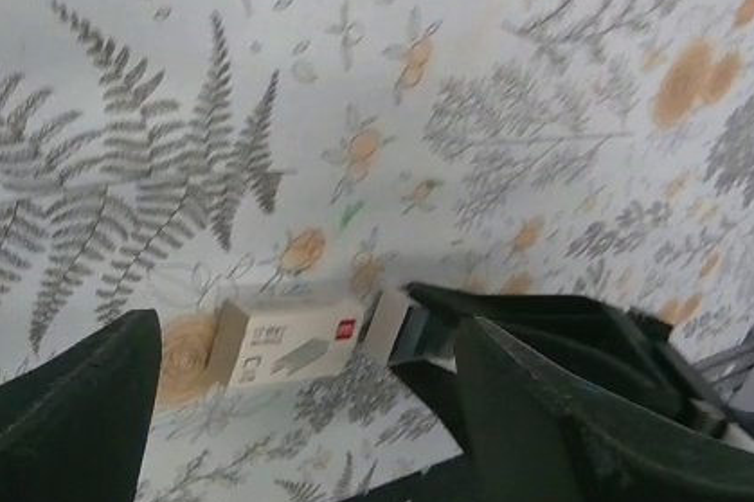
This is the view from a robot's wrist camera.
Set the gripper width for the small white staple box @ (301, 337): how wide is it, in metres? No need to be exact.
0.03 m
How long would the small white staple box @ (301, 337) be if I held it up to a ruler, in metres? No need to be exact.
0.06 m
